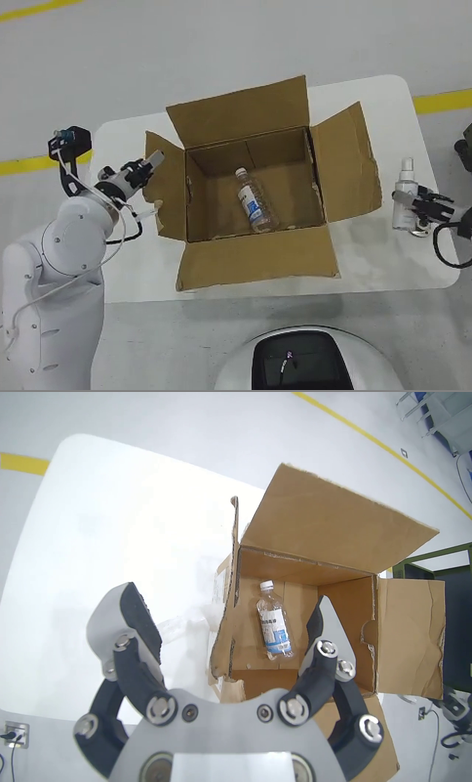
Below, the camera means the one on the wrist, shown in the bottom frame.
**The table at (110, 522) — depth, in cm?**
About 36.6 cm

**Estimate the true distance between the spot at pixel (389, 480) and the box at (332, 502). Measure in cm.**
About 246.3 cm

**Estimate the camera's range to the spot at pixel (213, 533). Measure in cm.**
About 43.2 cm

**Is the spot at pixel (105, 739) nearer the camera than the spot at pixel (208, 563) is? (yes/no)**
Yes

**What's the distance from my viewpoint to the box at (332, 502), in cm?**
About 20.5 cm

